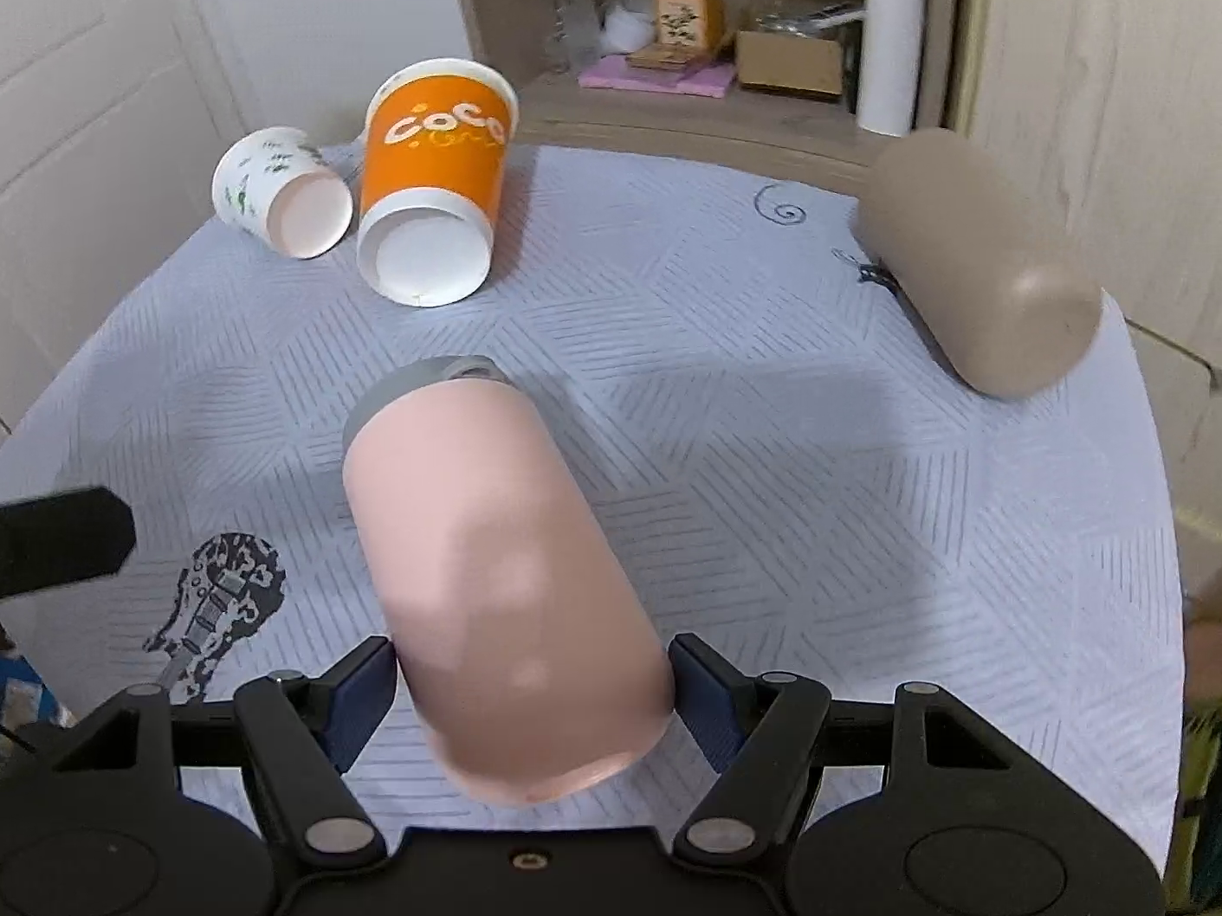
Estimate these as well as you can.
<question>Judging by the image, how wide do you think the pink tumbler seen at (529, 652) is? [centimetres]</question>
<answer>about 4.9 cm</answer>
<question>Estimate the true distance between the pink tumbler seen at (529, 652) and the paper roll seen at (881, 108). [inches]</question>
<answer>about 27.0 in</answer>
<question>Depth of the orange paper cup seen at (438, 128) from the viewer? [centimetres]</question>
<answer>about 26.9 cm</answer>
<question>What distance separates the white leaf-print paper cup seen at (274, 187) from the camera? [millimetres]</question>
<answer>about 298 mm</answer>
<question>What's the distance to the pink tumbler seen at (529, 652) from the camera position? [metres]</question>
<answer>about 0.119 m</answer>
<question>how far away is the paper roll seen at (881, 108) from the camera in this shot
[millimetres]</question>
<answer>about 499 mm</answer>
